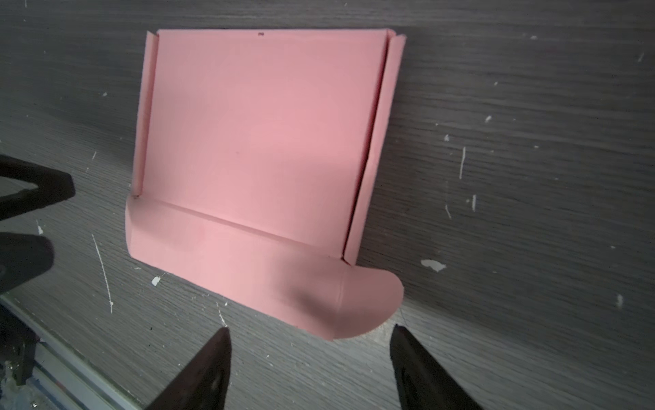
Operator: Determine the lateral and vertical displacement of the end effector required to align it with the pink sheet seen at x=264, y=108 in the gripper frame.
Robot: 2.4 cm to the left, 7.6 cm up
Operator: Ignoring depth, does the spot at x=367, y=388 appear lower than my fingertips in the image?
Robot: yes
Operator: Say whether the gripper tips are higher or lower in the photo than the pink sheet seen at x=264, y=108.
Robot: lower
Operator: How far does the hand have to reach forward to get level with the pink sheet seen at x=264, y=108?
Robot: 7.0 cm
